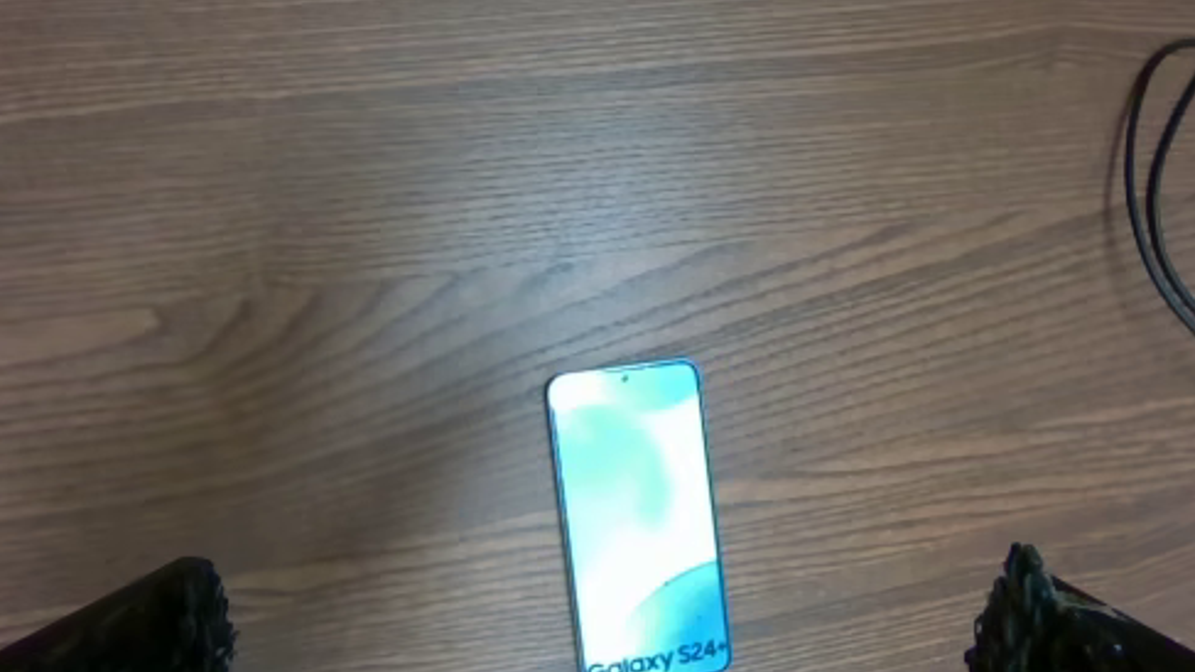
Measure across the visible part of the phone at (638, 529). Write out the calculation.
True size: about 7.3 cm
Edges: (566, 538), (712, 520)
Apparent size = sqrt((712 - 566)^2 + (538 - 520)^2) = 147 px
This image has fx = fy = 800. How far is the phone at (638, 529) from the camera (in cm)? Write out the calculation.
Depth = focal length * true size / apparent size = 800 * 7.3 / 147 = 39.7 cm
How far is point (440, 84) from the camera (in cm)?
38.2
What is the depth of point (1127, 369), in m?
0.46
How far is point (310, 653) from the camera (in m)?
0.36
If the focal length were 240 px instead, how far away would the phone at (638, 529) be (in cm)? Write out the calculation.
Depth = focal length * true size / apparent size = 240 * 7.3 / 147 = 11.9 cm
